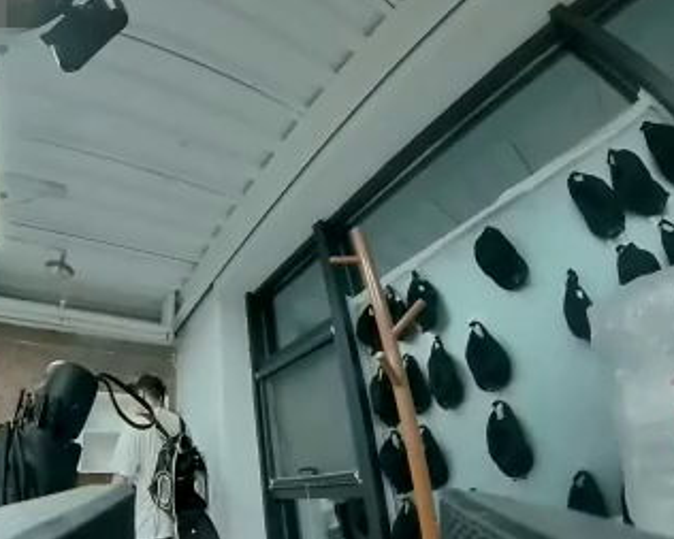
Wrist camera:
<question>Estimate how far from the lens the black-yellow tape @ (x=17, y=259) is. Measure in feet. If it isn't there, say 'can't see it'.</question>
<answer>can't see it</answer>
